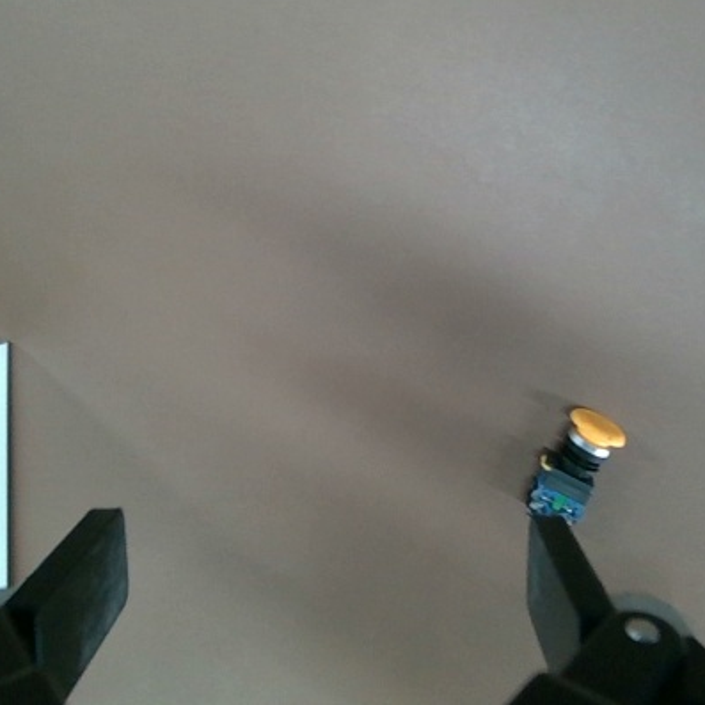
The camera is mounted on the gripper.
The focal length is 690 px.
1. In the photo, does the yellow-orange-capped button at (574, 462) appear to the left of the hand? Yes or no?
no
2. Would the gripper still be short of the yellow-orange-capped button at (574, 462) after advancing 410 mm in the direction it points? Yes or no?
no
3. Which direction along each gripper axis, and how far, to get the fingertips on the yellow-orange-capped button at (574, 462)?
right by 145 mm, down by 96 mm, forward by 288 mm
